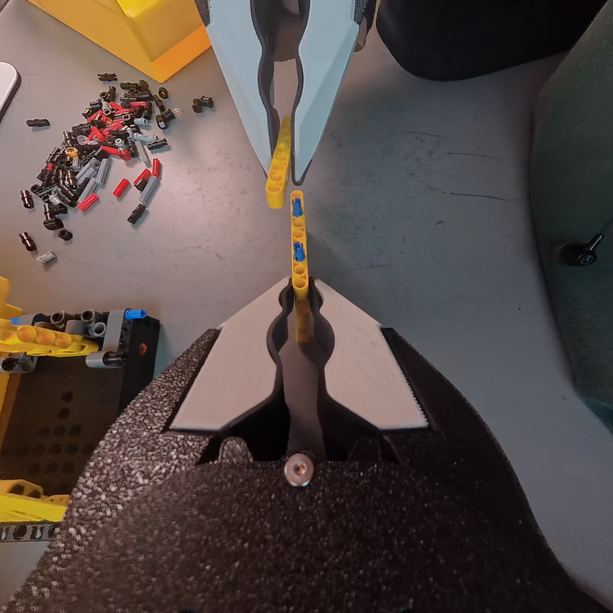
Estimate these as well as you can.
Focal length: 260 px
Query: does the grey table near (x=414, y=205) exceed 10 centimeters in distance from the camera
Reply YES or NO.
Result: YES.
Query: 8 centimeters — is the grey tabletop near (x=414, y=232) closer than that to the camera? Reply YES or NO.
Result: NO.
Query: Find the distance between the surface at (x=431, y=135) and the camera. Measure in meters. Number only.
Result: 0.202
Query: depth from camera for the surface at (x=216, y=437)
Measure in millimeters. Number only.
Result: 62
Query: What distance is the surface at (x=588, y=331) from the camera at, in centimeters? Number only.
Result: 13.7
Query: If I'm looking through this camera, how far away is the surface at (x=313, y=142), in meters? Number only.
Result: 0.125
